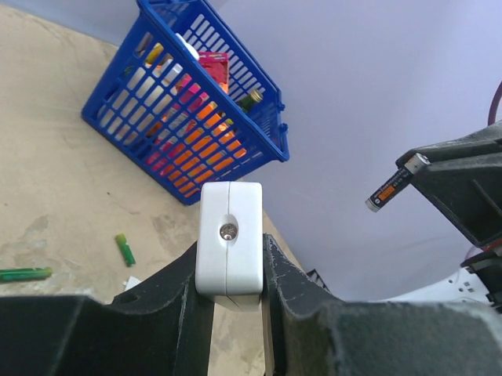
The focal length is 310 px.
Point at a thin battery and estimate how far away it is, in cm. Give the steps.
Pixel: (400, 180)
Endpoints: (369, 208), (425, 156)
Size in the image = sqrt((425 - 369)^2 + (208 - 156)^2) = 76 px
True size ≈ 4.2 cm
Distance = focal length * true size / size in the image = 310 * 4.2 / 76 = 17.1 cm
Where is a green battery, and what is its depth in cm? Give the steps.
Pixel: (121, 239)
Endpoints: (118, 234), (131, 264)
Size in the image = sqrt((131 - 118)^2 + (264 - 234)^2) = 33 px
True size ≈ 4.3 cm
Distance = focal length * true size / size in the image = 310 * 4.3 / 33 = 40.4 cm
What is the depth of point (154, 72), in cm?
41.7
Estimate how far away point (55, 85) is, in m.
0.460
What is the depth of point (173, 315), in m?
0.065
